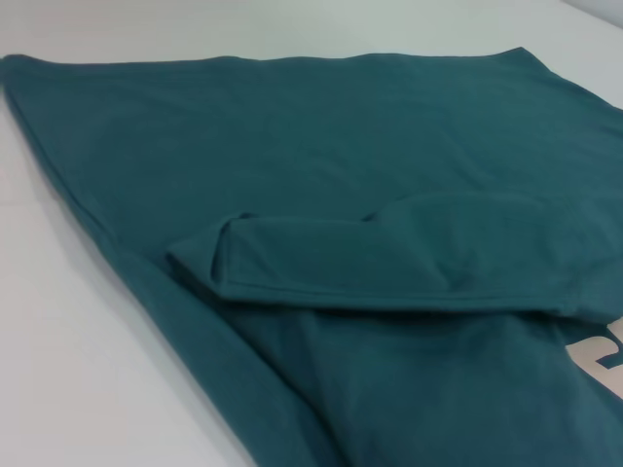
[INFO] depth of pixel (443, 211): 0.36 m
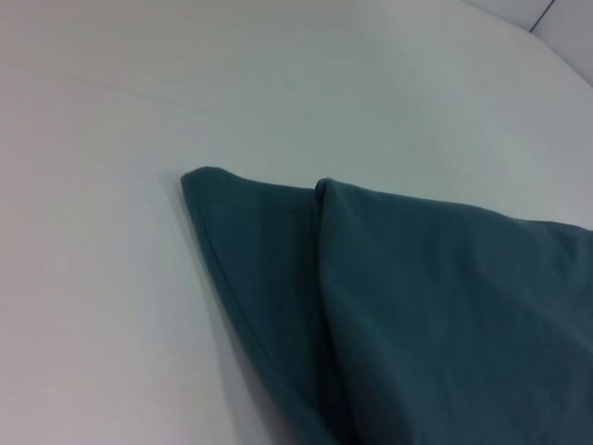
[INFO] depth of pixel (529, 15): 1.11 m
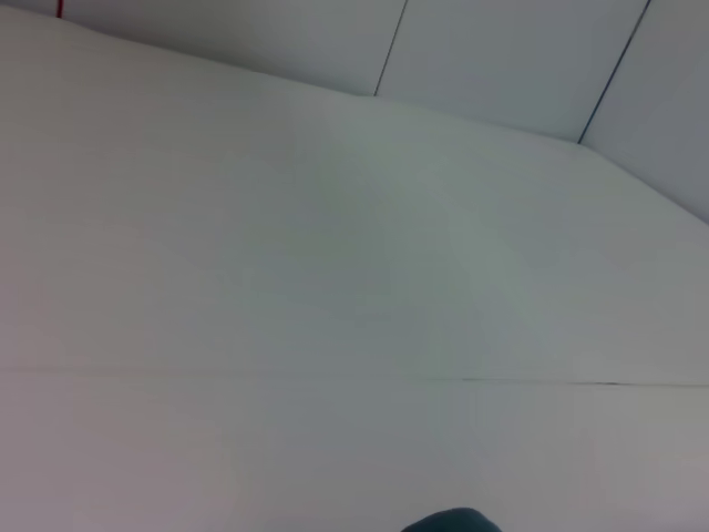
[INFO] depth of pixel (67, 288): 0.34 m
